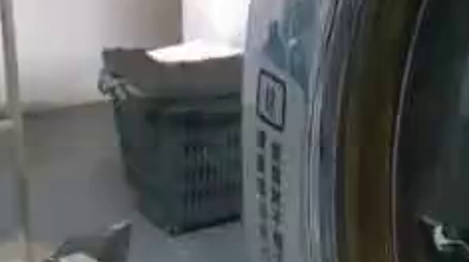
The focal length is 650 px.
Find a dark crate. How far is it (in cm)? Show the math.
Position in the image: (175, 102)
Endpoints: (169, 65), (172, 234)
Size in the image = √((172 - 169)² + (234 - 65)²) = 169 px
Physical size ≈ 43.2 cm
Distance = focal length × physical size / size in the image = 650 × 43.2 / 169 = 166.2 cm
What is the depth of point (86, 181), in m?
2.10
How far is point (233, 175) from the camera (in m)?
1.70
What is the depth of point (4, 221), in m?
1.76
